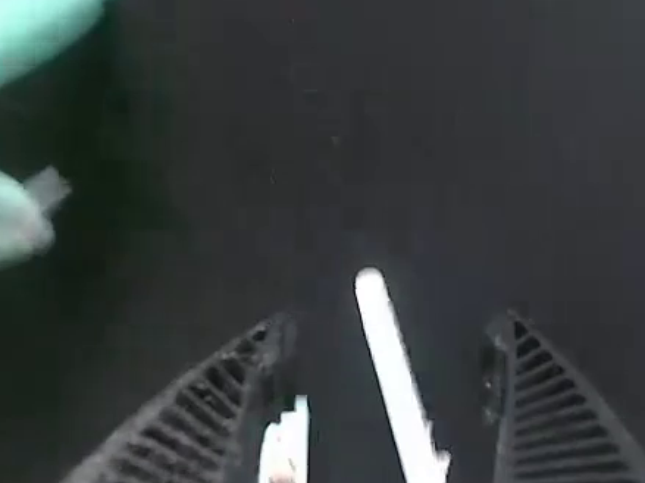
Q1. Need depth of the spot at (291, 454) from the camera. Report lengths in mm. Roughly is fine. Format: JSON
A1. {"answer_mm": 239}

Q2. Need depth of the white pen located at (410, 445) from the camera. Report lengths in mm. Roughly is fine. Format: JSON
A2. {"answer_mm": 255}

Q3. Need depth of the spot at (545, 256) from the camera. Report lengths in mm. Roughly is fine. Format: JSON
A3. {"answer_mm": 300}

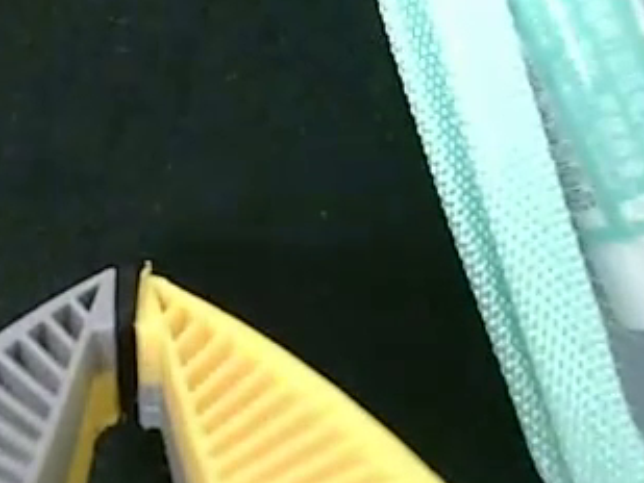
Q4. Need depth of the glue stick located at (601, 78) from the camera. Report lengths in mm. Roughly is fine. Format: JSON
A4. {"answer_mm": 137}

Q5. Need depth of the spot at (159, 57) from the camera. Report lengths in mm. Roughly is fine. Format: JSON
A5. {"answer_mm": 143}

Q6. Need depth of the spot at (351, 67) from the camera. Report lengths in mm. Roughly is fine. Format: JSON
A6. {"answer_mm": 147}

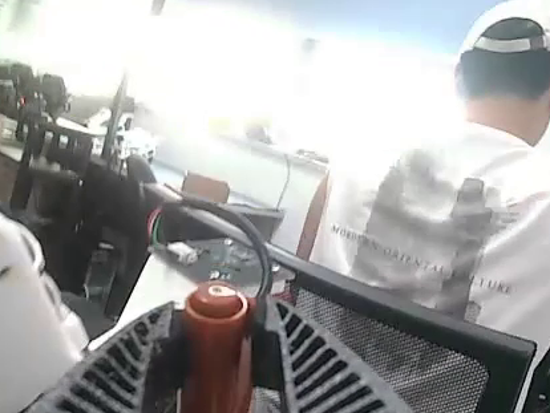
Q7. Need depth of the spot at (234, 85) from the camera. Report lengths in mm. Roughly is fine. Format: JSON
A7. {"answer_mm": 2393}

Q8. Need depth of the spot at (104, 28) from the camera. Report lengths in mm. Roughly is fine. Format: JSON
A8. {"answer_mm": 2741}

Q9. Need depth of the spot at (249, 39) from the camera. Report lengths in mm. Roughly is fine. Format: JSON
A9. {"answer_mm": 2384}

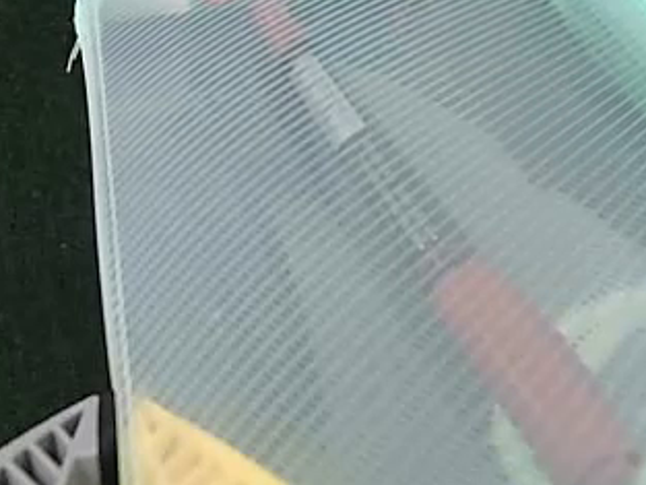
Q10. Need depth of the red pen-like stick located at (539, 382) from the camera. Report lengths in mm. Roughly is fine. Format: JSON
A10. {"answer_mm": 178}

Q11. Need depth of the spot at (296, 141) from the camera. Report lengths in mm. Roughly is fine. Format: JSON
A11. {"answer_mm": 197}

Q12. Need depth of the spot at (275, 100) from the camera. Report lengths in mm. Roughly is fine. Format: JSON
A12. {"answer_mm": 203}

